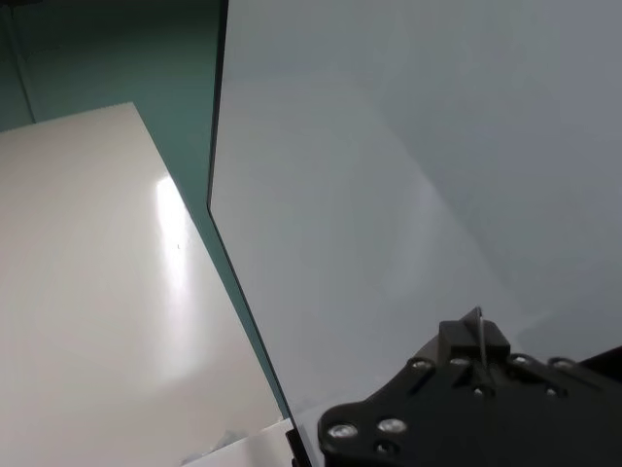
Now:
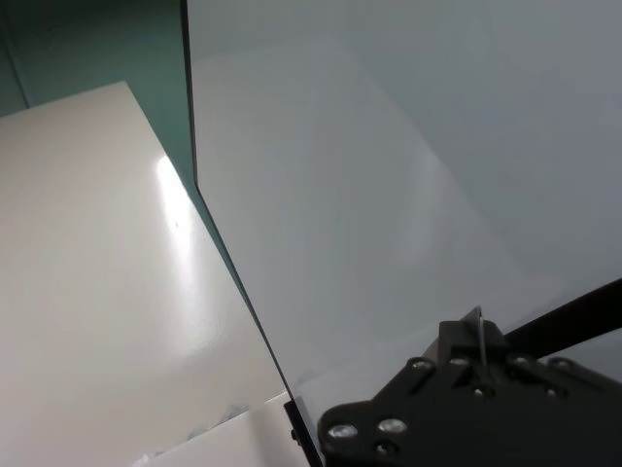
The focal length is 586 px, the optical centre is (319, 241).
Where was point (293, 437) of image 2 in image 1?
[294, 465]
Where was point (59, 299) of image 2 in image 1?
[56, 315]
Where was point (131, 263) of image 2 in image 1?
[130, 282]
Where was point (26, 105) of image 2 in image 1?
[33, 120]
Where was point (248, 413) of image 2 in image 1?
[245, 441]
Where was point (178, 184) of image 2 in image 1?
[180, 206]
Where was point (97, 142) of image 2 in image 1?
[102, 160]
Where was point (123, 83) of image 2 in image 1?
[131, 104]
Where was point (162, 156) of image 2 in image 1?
[165, 177]
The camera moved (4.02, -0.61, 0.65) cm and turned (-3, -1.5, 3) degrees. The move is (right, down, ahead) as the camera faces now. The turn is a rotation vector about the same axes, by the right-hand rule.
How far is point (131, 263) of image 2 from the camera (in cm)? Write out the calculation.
In image 1: (130, 282)
Lens distortion: small
Corrected for the turn = (130, 282) rotated by (3, 1.5, -3) degrees = (149, 260)
Parallax in x = 149 - 131 = 18 px
Pixels from centre = 149 - 319 = -170 px
Depth = (focal length * move right - pixels from centre * move ahead) / parallax = (586 * 4.02 - (-170) * 0.65) / 18 = (2355.72 - (-110.5)) / 18 = 2466.22 / 18 = 137.0 cm
